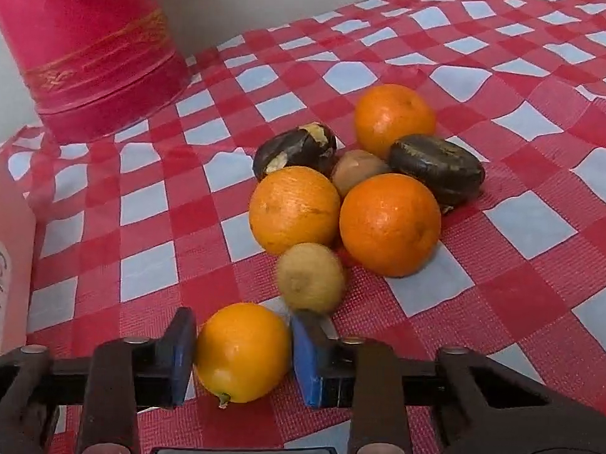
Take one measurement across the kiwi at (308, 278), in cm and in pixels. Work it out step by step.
Real size ≈ 2.6 cm
Edge pixels: (275, 273), (346, 284)
Size in pixels = √((346 − 275)² + (284 − 273)²) = 72 px
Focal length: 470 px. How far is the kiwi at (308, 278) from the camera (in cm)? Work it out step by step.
Distance from the camera = focal length × real size ÷ size in pixels = 470 × 2.6 ÷ 72 = 17.0 cm
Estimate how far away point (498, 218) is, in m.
0.180
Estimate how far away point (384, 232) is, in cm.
15.6
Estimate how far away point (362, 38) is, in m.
0.373
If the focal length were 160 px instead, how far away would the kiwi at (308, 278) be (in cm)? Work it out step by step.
Distance from the camera = focal length × real size ÷ size in pixels = 160 × 2.6 ÷ 72 = 5.8 cm
